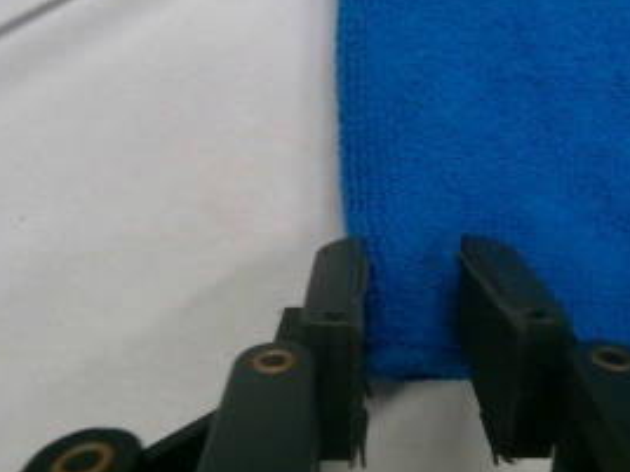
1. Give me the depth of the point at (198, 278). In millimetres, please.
The camera is 115mm from the point at (198, 278).
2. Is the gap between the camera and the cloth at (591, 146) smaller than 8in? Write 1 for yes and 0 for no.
1
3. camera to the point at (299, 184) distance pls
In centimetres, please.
Roughly 12.7cm from the viewpoint.
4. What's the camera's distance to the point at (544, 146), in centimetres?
11.5cm from the camera.
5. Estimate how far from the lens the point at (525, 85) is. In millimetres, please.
The camera is 124mm from the point at (525, 85).
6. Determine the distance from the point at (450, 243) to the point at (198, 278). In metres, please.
Somewhere around 0.055m.
